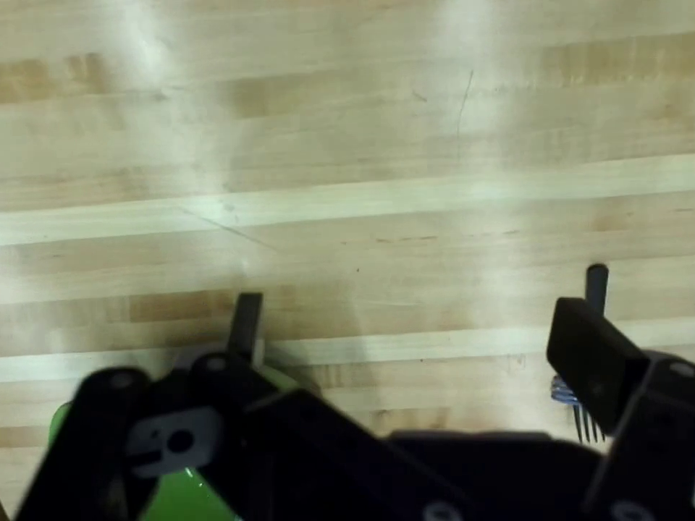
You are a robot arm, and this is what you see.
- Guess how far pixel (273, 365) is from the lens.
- From the look of it, pixel (273, 365) is 44.3 centimetres from the camera.
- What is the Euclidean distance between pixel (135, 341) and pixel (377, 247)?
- The estimated distance from pixel (377, 247) to pixel (135, 341) is 21.5 centimetres.
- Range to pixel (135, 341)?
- The estimated depth of pixel (135, 341) from the camera is 43.1 centimetres.
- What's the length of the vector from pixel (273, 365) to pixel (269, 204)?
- Pixel (273, 365) and pixel (269, 204) are 14.4 centimetres apart.
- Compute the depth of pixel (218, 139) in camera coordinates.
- From the look of it, pixel (218, 139) is 35.9 centimetres from the camera.
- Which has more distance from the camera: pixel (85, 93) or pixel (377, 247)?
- Of the pair pixel (377, 247) and pixel (85, 93), the one farther out is pixel (377, 247).
